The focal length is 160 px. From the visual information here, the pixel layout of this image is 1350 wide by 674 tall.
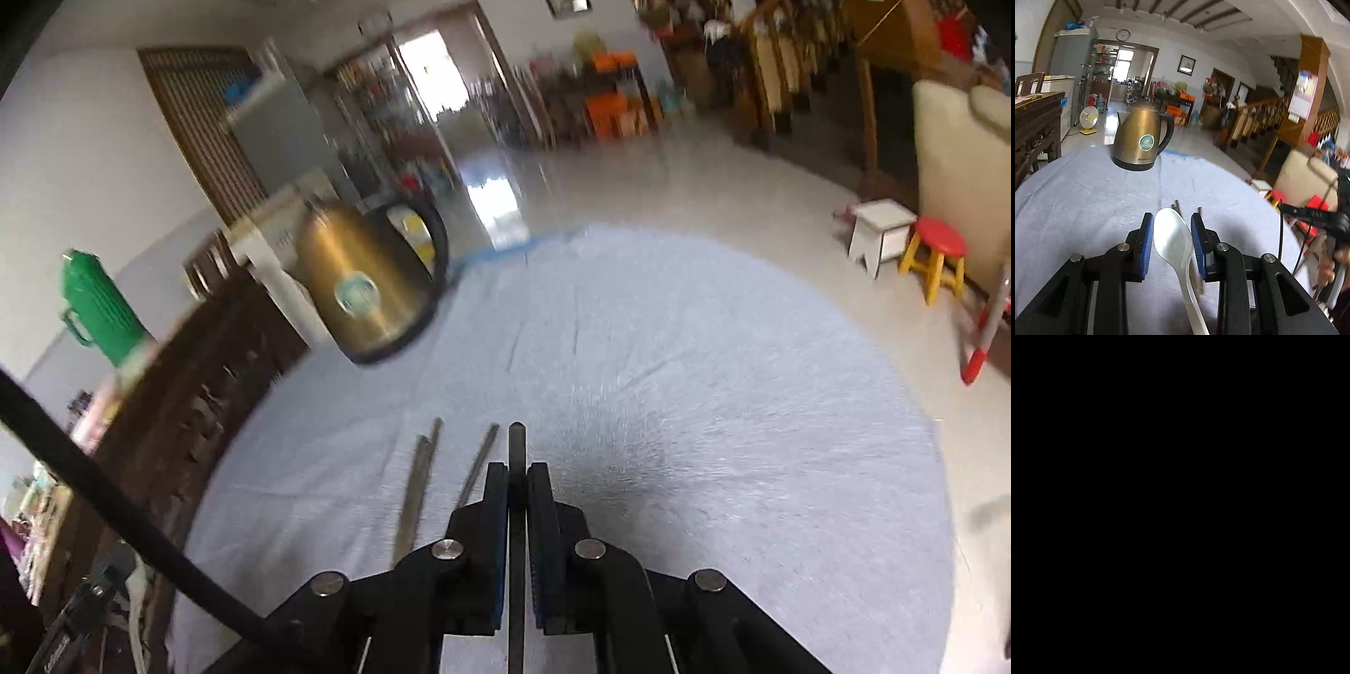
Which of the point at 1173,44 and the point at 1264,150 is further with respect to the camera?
the point at 1173,44

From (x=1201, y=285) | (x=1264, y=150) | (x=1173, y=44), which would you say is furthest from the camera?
(x=1173, y=44)

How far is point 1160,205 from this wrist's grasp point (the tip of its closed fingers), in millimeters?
272

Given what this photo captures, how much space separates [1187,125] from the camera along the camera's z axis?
4502 millimetres

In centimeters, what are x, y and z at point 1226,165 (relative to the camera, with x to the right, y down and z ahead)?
(73.6, -3.7, 256.7)

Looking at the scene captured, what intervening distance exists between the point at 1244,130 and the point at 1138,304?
350.7 centimetres

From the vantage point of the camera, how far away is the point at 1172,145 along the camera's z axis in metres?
2.629

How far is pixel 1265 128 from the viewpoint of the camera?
11.106 feet

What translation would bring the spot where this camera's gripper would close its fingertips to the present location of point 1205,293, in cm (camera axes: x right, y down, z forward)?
(5.6, 17.7, 8.4)

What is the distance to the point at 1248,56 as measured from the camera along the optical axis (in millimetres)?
3861

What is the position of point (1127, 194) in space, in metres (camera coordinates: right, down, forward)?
(-0.140, 0.069, 0.385)

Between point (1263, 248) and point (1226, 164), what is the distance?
236.4 cm

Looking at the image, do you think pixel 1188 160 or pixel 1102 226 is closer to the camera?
pixel 1102 226

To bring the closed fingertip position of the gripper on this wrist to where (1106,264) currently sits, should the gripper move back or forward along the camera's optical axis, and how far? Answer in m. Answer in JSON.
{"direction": "back", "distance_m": 0.067}

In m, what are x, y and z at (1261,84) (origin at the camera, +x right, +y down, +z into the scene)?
(2.904, -3.030, 4.701)

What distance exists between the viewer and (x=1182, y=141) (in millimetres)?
2966

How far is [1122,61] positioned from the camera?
3492 mm

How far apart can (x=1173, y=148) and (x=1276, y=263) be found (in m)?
2.483

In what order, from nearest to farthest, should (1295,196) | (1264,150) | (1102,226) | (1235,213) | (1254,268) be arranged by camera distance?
1. (1254,268)
2. (1102,226)
3. (1235,213)
4. (1295,196)
5. (1264,150)

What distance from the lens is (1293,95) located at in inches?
65.91

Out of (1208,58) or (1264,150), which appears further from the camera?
(1208,58)

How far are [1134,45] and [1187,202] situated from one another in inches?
178.20

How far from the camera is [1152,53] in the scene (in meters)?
3.550

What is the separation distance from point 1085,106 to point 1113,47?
191.2cm

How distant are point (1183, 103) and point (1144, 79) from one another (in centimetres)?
143.8

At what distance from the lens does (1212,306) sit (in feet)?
0.618

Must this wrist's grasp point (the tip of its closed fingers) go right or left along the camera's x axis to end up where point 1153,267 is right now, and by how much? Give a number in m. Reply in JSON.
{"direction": "left", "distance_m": 0.038}
